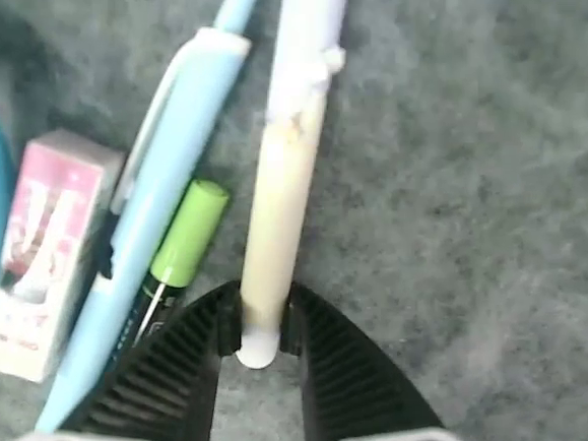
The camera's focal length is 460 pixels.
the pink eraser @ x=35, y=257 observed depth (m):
0.099
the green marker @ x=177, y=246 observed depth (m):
0.103
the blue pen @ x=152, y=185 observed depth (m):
0.101
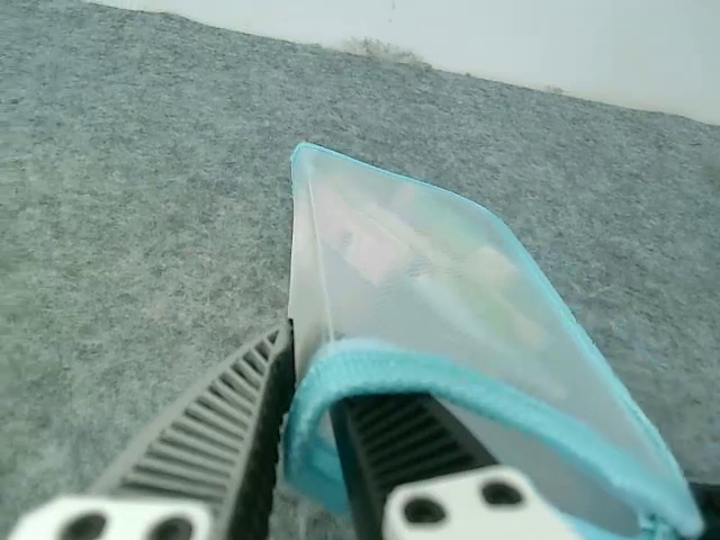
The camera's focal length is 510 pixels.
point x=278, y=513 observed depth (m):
0.177
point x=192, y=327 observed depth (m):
0.214
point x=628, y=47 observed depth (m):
0.378
